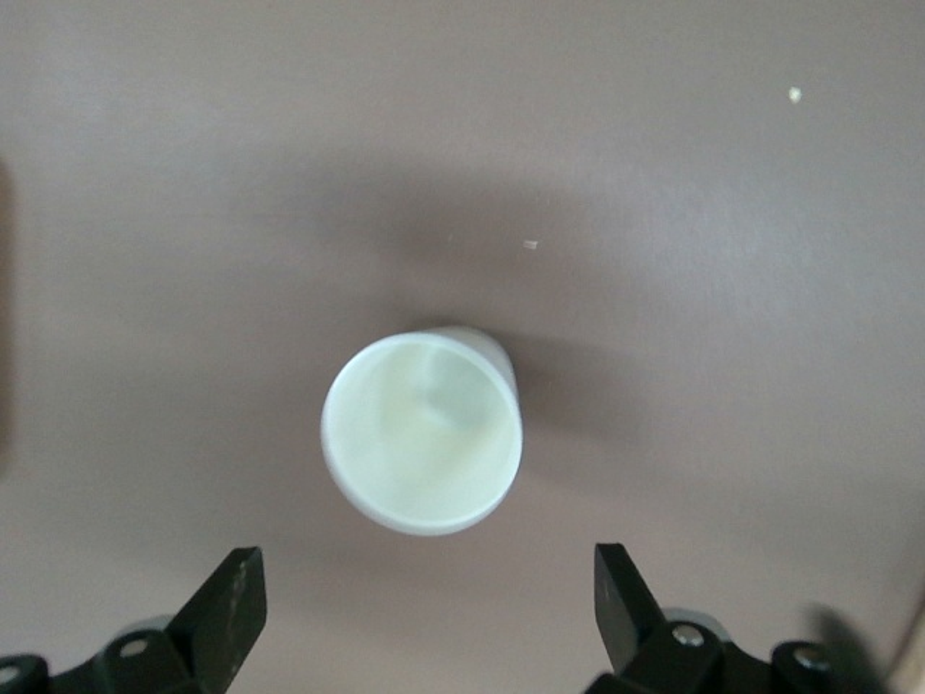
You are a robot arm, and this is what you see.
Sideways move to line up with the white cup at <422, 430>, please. Left by 1.0 centimeters.
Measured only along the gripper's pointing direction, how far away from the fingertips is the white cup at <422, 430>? About 12.4 centimeters.
